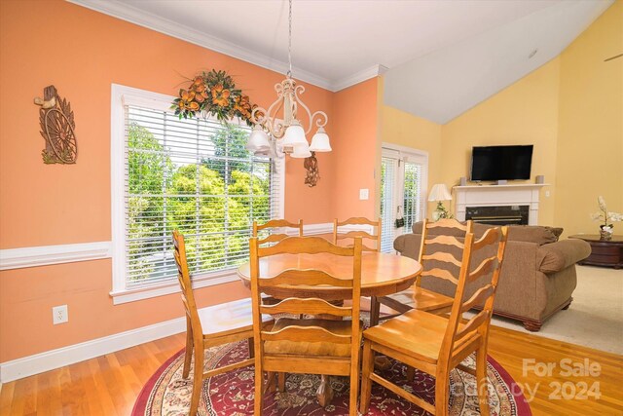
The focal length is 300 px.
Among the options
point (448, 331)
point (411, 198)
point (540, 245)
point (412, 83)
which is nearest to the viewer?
point (448, 331)

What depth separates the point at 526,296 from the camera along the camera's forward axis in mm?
2619

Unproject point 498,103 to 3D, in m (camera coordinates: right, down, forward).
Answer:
(4.00, -2.23, 6.32)

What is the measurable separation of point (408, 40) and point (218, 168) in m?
2.19

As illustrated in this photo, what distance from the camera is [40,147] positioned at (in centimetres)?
198

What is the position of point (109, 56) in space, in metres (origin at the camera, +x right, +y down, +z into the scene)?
(-1.52, -1.13, 2.23)

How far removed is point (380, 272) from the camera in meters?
1.67

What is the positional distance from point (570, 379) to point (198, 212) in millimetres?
3039

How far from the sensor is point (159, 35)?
97.2 inches

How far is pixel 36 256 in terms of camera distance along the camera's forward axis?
77.6 inches

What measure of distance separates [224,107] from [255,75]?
585mm

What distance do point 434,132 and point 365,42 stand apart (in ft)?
13.0

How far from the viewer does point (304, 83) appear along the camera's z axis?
3.51 m

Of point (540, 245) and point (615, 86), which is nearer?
point (540, 245)

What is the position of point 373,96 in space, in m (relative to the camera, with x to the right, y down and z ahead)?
(0.72, -1.29, 3.43)

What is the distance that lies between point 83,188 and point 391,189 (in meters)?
4.36

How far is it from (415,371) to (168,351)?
5.99 ft

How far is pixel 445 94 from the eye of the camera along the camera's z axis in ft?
17.7

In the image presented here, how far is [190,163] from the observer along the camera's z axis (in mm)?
2672

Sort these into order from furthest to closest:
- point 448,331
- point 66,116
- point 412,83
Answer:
point 412,83, point 66,116, point 448,331

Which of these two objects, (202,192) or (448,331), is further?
(202,192)

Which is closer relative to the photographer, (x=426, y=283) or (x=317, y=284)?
(x=317, y=284)

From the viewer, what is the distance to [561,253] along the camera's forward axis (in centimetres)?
247
